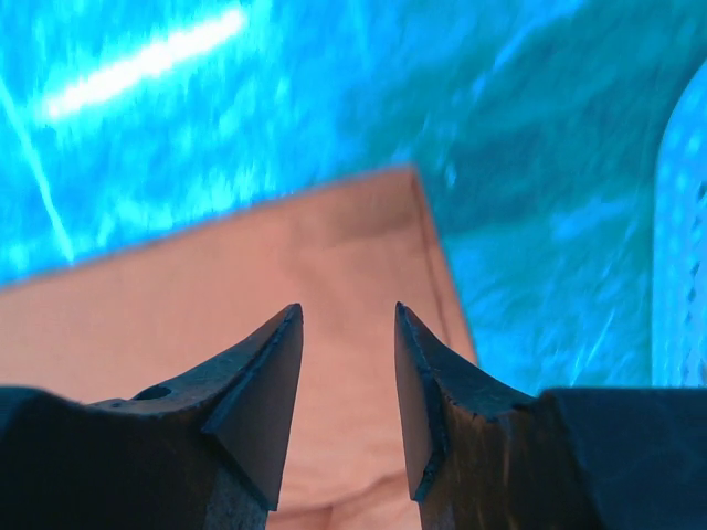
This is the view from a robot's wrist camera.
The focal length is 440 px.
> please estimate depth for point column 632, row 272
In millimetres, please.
roughly 180 millimetres
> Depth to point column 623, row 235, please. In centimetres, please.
roughly 17.1 centimetres
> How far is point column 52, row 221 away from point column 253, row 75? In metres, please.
roughly 0.103 metres
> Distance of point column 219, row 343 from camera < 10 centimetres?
nope
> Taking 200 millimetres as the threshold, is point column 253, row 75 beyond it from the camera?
nope
